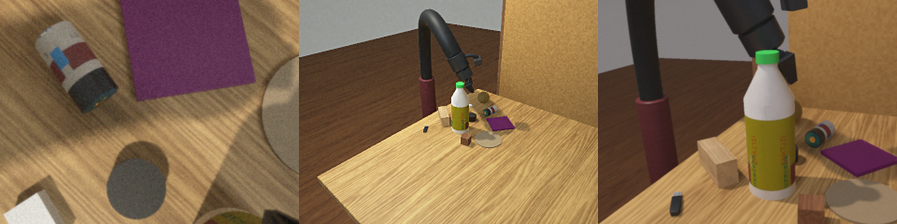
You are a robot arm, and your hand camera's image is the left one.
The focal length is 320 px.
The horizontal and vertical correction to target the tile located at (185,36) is 44 millimetres right and 39 millimetres up.
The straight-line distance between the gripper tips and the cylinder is 120 millimetres.
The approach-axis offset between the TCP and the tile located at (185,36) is 175 millimetres.
